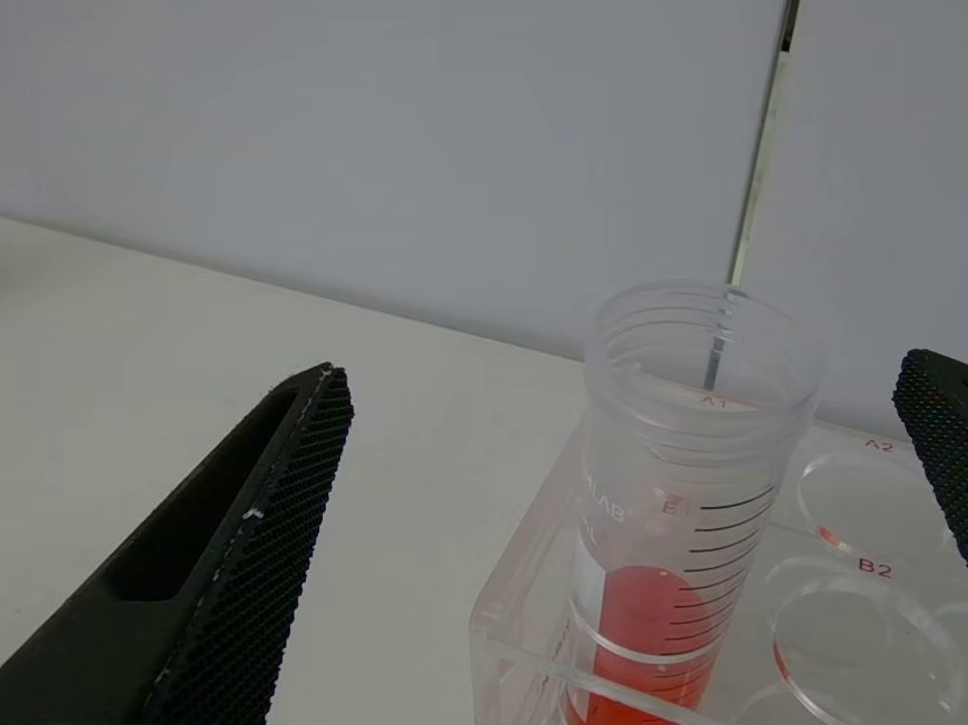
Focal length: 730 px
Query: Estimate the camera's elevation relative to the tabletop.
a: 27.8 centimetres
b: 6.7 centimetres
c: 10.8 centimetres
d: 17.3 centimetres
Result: d: 17.3 centimetres
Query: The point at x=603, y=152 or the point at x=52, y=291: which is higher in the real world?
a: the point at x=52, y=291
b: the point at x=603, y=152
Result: b: the point at x=603, y=152
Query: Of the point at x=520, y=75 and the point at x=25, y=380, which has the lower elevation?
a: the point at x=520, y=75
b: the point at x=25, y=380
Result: b: the point at x=25, y=380
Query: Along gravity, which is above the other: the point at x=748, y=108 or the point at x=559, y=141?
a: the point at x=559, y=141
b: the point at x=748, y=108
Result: b: the point at x=748, y=108
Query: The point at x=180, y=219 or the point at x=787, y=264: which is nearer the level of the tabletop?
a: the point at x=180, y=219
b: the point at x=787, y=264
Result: a: the point at x=180, y=219
